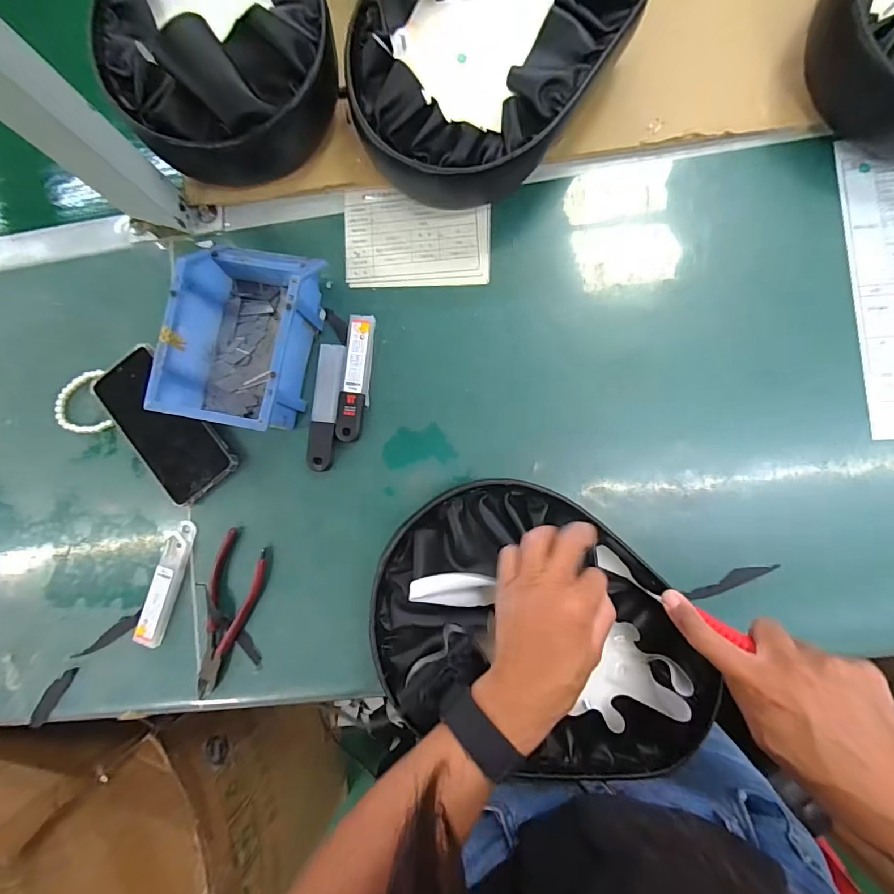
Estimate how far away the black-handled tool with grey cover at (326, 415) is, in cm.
46.0
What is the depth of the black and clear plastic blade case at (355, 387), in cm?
46.0
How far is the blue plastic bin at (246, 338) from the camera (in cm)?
43.8
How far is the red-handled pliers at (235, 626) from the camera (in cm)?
45.1
